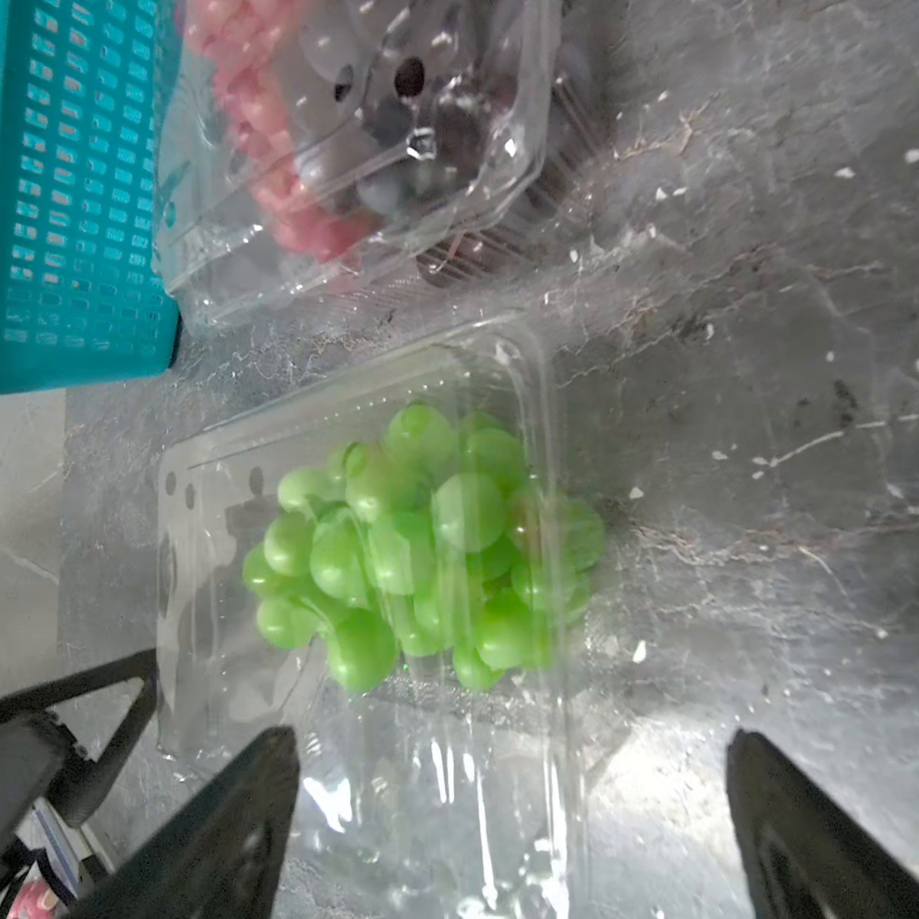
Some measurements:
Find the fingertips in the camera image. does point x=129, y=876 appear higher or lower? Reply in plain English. Point x=129, y=876 is lower in the camera image.
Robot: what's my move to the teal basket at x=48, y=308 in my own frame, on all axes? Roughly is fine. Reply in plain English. The fingertips need to go 27cm left, 3cm up and 23cm forward.
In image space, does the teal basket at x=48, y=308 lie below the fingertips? No.
